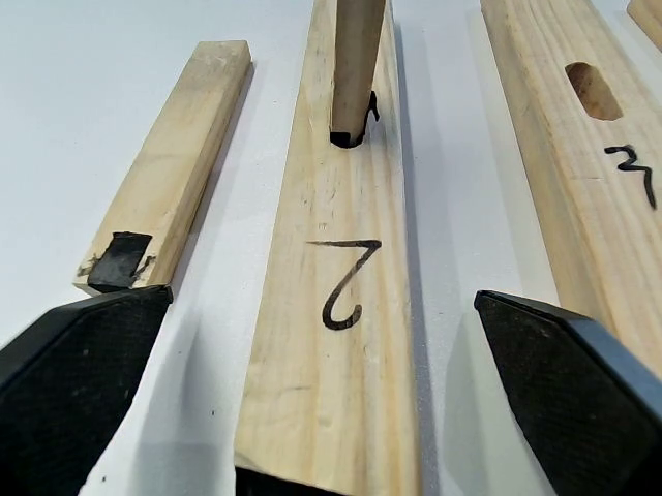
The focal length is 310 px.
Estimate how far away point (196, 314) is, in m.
0.112
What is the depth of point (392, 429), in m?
0.073
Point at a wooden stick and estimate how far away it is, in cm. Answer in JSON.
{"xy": [134, 252], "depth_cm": 10.9}
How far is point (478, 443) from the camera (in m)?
0.089
